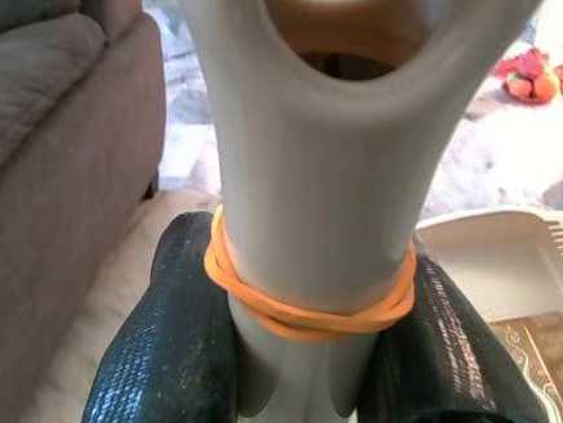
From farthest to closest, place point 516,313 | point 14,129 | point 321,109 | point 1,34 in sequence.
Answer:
point 1,34 → point 14,129 → point 516,313 → point 321,109

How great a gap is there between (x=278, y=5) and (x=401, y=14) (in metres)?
0.016

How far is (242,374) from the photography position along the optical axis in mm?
73

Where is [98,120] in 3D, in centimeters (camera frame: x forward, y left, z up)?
(92.4, 32.8, 16.3)

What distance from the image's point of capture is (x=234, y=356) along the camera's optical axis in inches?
2.67

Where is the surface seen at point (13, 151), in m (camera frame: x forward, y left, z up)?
(0.711, 0.372, 0.084)

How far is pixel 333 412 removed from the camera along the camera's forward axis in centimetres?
8.0

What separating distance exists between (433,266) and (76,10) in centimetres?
102.0

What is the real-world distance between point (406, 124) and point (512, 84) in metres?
1.843

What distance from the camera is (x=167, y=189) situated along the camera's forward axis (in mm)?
1444

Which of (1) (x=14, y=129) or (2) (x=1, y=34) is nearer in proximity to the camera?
(1) (x=14, y=129)

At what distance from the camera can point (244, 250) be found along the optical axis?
0.062m

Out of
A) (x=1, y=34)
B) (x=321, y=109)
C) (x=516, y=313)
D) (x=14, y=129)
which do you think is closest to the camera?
(x=321, y=109)

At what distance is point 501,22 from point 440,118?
1.3cm

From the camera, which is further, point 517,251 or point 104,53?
point 104,53

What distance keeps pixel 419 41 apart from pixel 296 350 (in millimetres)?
41

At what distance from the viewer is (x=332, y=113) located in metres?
0.061

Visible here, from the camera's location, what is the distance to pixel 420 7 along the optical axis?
2.56 inches

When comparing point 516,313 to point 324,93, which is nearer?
point 324,93

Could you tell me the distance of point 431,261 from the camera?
0.089 m

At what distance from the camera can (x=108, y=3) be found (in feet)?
3.253

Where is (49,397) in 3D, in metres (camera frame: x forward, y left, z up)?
(0.955, 0.428, -0.344)
